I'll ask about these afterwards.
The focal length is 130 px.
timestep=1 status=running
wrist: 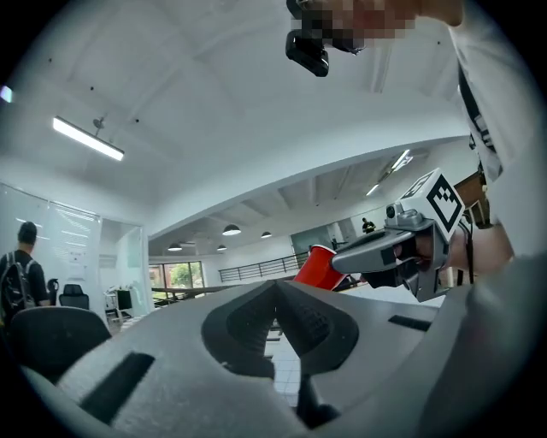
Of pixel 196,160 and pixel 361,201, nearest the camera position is pixel 196,160.
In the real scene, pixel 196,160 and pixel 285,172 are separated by 6 ft, point to point.
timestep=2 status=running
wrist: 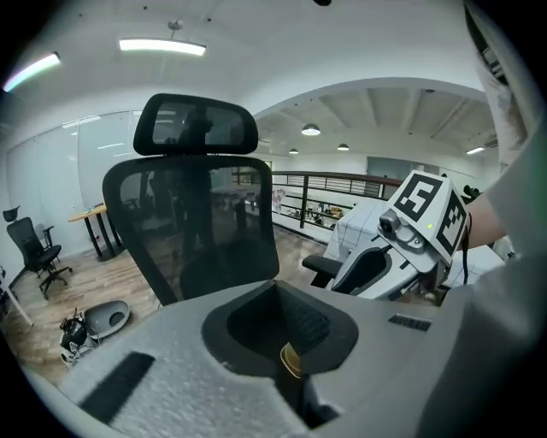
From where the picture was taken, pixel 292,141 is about 21 ft away.
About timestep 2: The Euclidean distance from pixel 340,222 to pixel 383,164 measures 23 ft.
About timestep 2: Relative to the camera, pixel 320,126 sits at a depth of 16 ft.
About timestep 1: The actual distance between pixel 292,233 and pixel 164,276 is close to 22 ft.
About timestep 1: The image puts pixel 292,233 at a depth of 23 ft.
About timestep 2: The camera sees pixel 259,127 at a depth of 16 ft.
